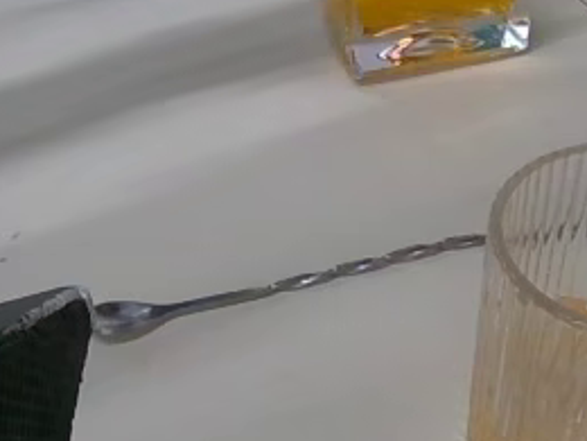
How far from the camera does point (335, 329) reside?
0.996 feet

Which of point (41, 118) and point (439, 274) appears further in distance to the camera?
point (41, 118)

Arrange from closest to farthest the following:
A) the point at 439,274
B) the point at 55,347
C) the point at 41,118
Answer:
the point at 55,347 → the point at 439,274 → the point at 41,118

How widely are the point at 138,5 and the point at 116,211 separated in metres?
0.164

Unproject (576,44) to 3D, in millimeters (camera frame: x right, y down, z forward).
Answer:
(138, -86, 431)

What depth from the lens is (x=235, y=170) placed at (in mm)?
371

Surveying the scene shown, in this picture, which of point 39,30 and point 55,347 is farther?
point 39,30

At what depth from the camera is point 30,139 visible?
1.292ft

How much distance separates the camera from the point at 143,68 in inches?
17.01

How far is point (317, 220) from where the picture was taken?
345mm

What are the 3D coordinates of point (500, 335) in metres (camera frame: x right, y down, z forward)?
(0.049, 0.028, 0.210)

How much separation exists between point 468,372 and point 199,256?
0.109 meters

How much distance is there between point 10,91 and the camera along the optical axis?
42.2 centimetres

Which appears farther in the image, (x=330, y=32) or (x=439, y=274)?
(x=330, y=32)

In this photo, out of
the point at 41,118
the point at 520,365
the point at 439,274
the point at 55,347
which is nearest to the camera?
the point at 55,347

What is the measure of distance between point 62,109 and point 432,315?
0.669 ft

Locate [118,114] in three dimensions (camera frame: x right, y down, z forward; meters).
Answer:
(-0.079, -0.048, 0.404)

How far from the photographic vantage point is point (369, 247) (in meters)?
0.333

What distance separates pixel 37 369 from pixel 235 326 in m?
0.223

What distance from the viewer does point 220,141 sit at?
1.268 ft

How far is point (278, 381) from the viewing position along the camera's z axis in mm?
288

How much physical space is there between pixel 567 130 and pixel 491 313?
0.193m

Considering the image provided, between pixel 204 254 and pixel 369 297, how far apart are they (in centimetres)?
6.5
